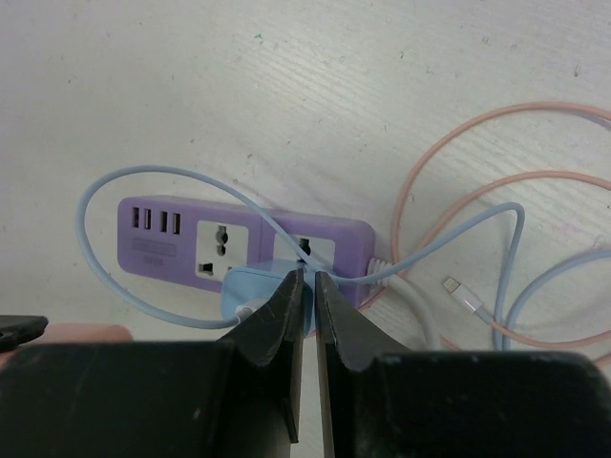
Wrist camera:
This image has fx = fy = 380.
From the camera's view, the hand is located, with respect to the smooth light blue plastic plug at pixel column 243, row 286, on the right.
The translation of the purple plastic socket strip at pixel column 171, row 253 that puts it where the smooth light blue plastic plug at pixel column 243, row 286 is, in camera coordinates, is 55 mm right, 12 mm down and 60 mm back.
